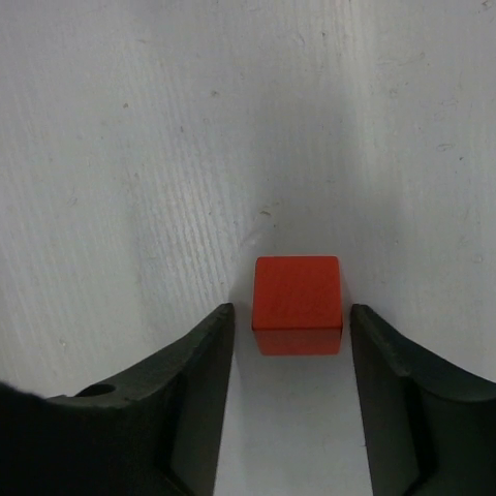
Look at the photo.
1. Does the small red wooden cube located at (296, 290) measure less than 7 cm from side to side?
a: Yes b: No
a
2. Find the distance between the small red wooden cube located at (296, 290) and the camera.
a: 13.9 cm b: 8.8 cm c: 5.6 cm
a
